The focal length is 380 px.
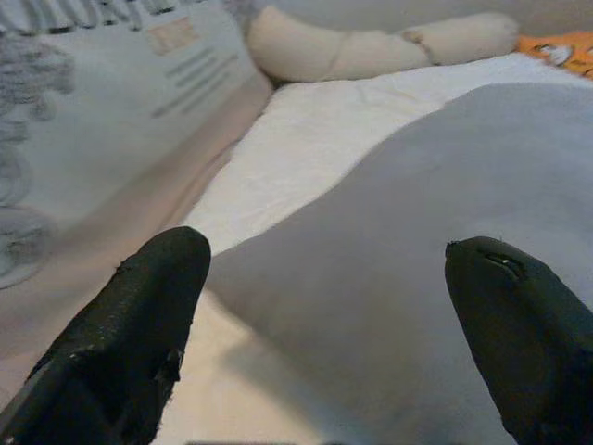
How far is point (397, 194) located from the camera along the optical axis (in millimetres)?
225

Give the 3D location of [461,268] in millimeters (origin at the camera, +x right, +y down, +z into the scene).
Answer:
(41, 11, 94)

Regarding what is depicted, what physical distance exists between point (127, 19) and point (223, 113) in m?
0.248

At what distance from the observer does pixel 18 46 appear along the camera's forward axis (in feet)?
1.239

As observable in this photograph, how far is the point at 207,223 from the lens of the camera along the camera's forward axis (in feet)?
1.704

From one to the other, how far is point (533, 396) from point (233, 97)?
0.819 m

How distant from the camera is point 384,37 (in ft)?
3.347

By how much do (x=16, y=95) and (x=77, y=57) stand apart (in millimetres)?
105

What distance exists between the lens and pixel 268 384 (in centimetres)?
30.7

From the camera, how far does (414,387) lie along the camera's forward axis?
0.159 m

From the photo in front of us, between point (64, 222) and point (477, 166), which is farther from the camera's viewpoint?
point (64, 222)

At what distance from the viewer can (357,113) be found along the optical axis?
2.609 feet

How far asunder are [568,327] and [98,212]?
455 millimetres

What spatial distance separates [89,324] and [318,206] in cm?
19.9

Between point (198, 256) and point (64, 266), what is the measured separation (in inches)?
13.71

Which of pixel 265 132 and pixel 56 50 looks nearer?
pixel 56 50

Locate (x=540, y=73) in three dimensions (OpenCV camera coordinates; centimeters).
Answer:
(54.3, -33.6, 83.6)

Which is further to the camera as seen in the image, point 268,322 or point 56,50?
point 56,50

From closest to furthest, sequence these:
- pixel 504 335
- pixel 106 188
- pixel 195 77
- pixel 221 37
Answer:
pixel 504 335 < pixel 106 188 < pixel 195 77 < pixel 221 37

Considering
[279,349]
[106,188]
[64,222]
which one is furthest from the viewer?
[106,188]

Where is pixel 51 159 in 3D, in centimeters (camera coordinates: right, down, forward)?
(-25.2, -6.5, 38.3)

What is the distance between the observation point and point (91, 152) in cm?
43.3

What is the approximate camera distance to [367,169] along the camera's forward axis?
0.258 metres
